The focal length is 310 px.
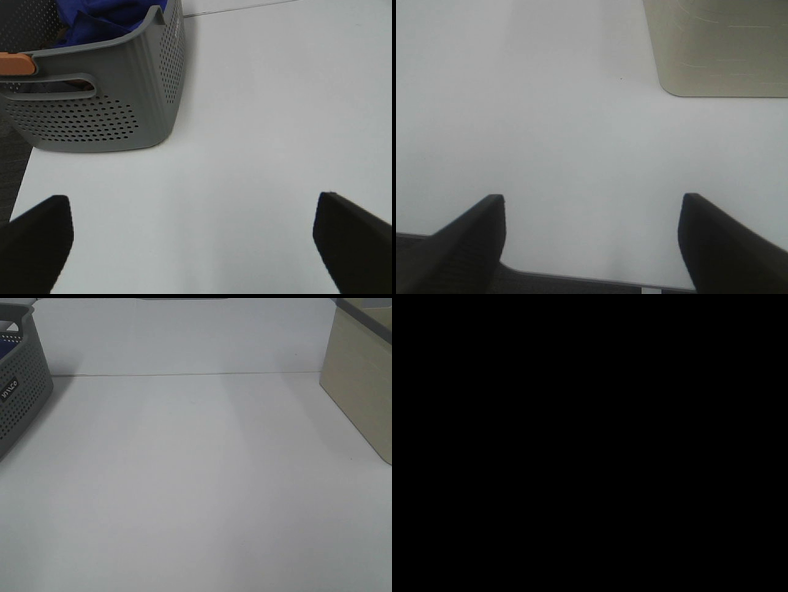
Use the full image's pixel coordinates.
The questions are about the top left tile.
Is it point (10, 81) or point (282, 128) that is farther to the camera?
point (282, 128)

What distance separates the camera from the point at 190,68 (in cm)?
56.9

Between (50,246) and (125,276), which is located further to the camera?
(125,276)

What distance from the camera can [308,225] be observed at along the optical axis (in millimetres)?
367

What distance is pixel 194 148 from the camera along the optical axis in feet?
1.491

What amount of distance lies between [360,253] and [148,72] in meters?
0.306

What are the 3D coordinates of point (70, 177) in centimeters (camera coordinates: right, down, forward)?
(-18.0, 4.3, 44.8)

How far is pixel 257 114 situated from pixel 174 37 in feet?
0.568

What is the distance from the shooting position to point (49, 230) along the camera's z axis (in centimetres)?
10.3

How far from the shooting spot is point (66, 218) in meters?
0.116

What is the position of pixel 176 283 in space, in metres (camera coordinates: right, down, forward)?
(-0.022, 0.148, 0.345)

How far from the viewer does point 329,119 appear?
18.10 inches

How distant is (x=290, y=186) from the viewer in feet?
1.311

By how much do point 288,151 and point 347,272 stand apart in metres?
0.341

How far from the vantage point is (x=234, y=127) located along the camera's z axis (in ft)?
1.544

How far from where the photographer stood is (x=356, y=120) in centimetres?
45.3

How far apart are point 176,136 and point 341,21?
41.1 centimetres

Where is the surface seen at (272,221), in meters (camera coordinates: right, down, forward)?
(0.092, 0.089, 0.374)

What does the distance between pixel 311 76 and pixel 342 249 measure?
1.527 feet

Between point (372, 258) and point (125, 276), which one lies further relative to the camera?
point (125, 276)

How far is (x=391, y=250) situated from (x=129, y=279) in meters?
0.322

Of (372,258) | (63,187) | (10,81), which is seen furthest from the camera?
(63,187)

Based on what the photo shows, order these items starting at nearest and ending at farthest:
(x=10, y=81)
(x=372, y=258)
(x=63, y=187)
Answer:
(x=372, y=258) → (x=10, y=81) → (x=63, y=187)
